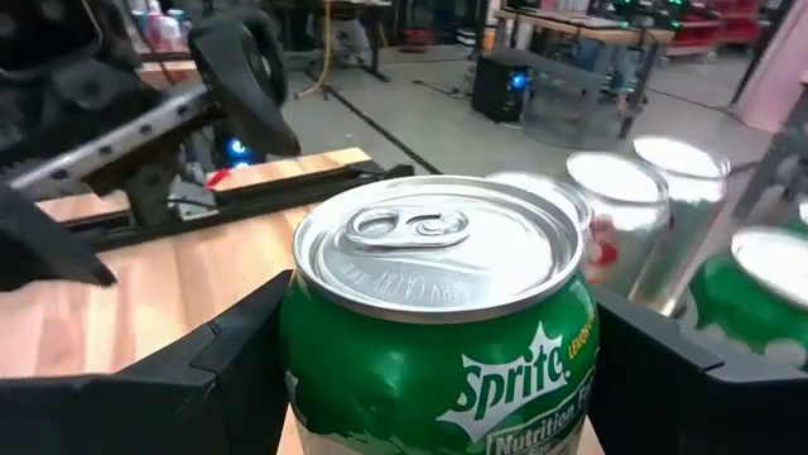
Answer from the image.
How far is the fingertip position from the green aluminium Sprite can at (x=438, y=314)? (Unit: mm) Around 49 mm to the green aluminium Sprite can at (x=438, y=314).
